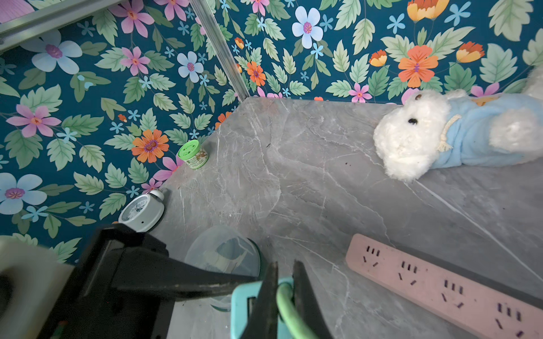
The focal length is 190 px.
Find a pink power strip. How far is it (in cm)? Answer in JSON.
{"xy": [491, 314], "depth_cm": 18.6}
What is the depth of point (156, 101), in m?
0.578
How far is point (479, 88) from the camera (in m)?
0.361
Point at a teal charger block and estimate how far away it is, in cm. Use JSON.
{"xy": [246, 291], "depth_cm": 9.6}
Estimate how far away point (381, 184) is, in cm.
33.7
